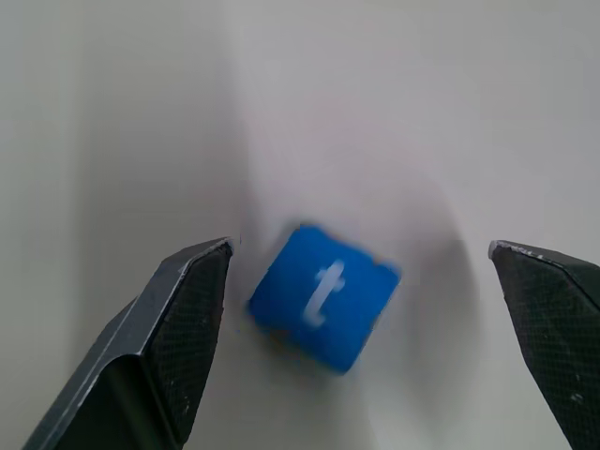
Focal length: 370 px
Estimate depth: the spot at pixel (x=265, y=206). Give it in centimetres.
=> 11.2 cm or so.
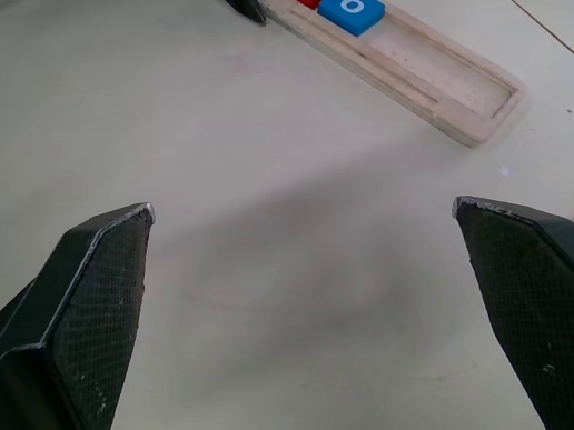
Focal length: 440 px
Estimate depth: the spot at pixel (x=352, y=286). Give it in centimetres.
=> 18.6 cm or so.
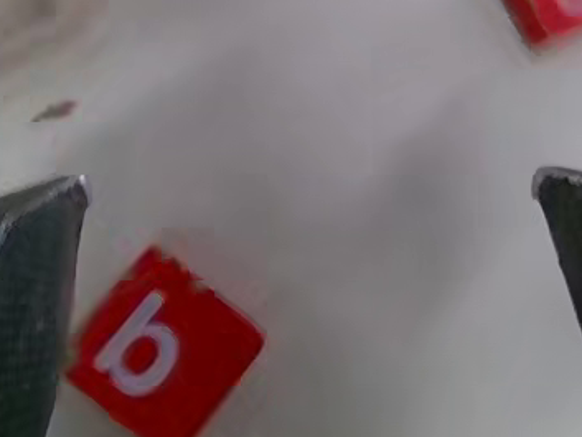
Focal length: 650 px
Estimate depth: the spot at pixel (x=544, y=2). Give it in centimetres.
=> 17.2 cm or so.
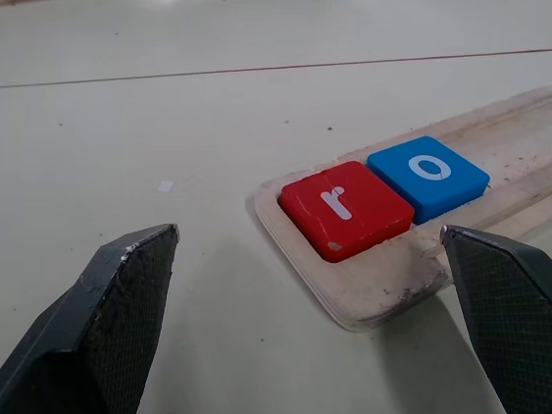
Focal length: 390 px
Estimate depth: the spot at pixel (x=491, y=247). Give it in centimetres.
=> 8.1 cm or so.
